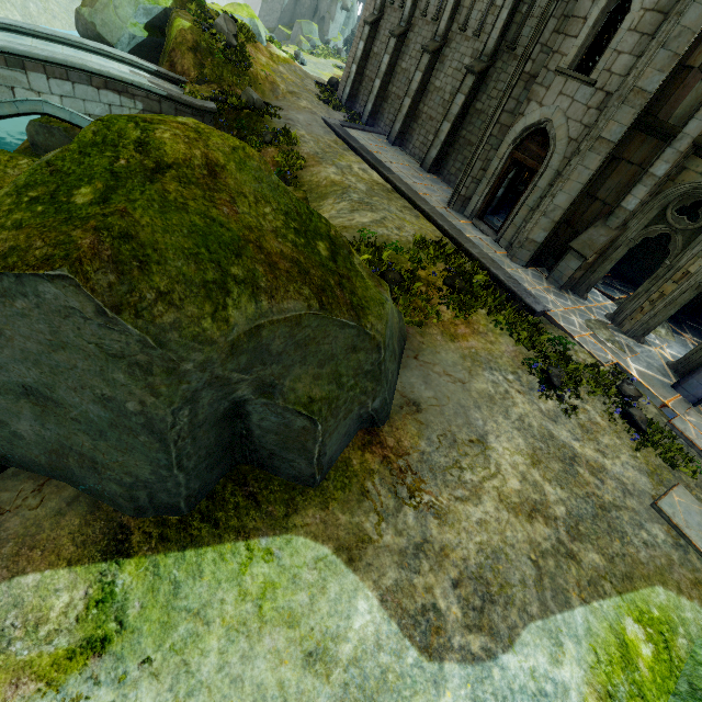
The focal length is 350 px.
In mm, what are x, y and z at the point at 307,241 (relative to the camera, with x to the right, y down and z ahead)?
(-630, -1586, 5102)

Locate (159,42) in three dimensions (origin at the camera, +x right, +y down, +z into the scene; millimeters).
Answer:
(-9569, -15436, 17547)

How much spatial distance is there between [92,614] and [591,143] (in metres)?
14.7

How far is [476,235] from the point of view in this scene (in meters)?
13.6

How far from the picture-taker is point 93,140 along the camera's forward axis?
3902mm

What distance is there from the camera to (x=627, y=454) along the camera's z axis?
7.66 metres

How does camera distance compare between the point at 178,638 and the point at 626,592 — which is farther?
the point at 626,592

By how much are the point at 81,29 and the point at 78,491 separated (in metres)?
22.8

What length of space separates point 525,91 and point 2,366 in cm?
1544

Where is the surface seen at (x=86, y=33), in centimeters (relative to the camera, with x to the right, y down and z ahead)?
(-1249, -1497, 1655)

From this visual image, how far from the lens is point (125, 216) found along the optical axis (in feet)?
11.0

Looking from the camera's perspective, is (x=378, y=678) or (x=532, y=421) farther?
(x=532, y=421)

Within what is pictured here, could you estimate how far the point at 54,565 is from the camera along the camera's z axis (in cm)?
377

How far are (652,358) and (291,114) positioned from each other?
1852 centimetres

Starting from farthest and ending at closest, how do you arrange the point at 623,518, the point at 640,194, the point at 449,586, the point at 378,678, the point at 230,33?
the point at 230,33, the point at 640,194, the point at 623,518, the point at 449,586, the point at 378,678

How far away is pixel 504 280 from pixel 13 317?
37.3 feet

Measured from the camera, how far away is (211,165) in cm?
427

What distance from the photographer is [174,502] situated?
14.0ft

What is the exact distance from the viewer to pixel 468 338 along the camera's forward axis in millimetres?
9031

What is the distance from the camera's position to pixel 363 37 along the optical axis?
68.3ft

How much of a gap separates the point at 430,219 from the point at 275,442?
448 inches

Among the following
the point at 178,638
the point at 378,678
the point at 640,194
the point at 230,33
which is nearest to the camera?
the point at 178,638

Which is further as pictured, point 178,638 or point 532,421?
point 532,421
